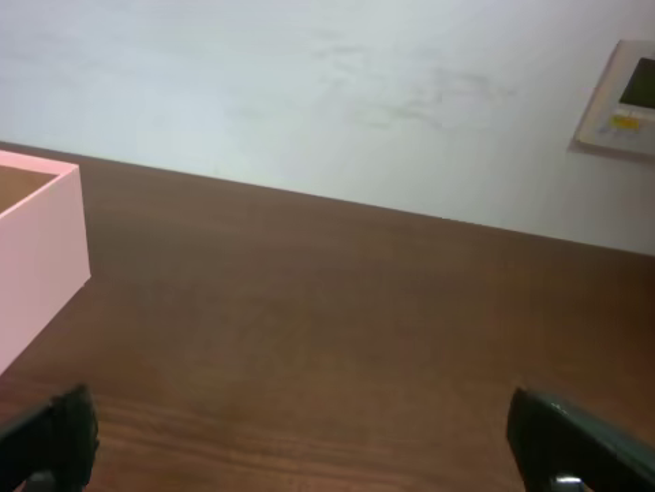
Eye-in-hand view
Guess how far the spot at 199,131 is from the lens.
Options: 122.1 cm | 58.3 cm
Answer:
58.3 cm
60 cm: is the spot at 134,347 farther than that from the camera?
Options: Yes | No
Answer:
No
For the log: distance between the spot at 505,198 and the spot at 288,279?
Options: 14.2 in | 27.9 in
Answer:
14.2 in
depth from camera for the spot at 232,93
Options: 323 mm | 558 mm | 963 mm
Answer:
558 mm
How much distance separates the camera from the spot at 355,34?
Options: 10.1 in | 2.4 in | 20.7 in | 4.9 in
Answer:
20.7 in
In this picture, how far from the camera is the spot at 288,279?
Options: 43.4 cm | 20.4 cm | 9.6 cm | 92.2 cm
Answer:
43.4 cm
